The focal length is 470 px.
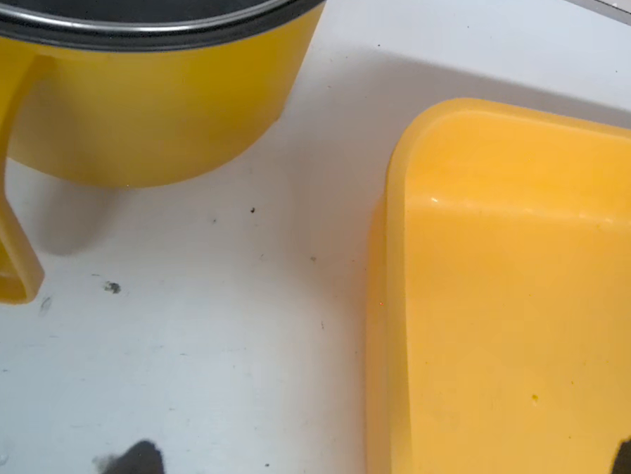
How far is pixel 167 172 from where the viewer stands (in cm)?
20.8

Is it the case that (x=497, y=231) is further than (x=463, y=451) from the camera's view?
Yes

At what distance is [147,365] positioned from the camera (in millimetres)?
215

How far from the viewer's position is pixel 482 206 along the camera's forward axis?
0.874 feet

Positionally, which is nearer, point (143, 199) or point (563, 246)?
point (143, 199)

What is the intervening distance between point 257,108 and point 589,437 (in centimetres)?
23.5

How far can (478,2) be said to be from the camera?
32.6cm

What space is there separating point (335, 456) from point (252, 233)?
103mm

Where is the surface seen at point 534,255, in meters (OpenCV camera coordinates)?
(0.132, 0.010, 0.270)

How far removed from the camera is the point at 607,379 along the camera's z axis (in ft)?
0.856

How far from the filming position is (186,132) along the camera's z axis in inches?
7.06

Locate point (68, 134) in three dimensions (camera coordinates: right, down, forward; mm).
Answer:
(-79, -32, 167)

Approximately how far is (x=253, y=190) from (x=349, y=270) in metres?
0.062

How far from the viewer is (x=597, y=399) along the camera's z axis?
25.6 cm

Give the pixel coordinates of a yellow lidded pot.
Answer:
(93,72)

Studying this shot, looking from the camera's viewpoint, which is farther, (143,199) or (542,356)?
(542,356)

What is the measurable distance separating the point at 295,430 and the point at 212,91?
14.1cm

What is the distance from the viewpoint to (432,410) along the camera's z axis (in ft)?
0.767
